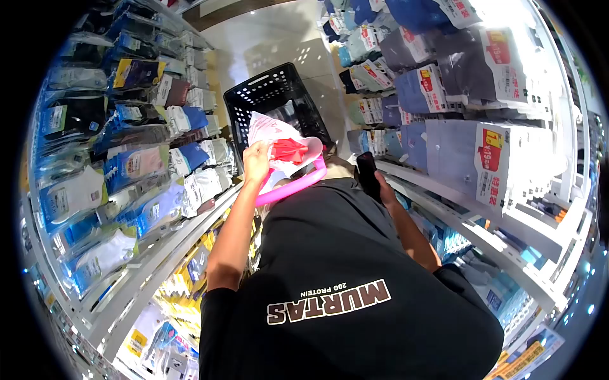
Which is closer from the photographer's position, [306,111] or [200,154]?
[200,154]

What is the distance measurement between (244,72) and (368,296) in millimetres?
1586

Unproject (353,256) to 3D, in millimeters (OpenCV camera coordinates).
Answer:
(49, 72, 252)

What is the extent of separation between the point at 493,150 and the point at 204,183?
0.896 metres

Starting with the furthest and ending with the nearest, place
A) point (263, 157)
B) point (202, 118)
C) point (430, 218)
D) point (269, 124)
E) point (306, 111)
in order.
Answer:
point (306, 111) → point (202, 118) → point (269, 124) → point (430, 218) → point (263, 157)

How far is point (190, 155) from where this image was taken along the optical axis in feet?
2.204

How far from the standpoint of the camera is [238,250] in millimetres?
378

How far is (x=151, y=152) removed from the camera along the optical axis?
0.420 meters

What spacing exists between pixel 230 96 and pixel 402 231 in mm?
971

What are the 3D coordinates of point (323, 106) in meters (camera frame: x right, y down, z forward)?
(0.050, -0.723, 1.334)

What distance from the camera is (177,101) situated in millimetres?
590

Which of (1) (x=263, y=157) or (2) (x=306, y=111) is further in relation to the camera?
(2) (x=306, y=111)

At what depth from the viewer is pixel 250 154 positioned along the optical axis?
1.429 ft

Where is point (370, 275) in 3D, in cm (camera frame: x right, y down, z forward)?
(6.5, 8.8, 21.9)

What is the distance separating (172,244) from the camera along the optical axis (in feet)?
1.746

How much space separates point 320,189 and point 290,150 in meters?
0.250

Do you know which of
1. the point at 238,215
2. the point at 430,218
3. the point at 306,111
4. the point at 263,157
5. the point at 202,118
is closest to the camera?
the point at 238,215

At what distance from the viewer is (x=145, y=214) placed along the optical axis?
36.4cm

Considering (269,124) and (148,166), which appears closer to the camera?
(148,166)

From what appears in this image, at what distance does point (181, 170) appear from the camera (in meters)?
0.613

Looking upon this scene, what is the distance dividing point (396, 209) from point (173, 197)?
0.672m

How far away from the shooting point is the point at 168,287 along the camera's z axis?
0.483 metres

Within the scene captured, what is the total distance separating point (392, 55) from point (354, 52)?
0.973 feet
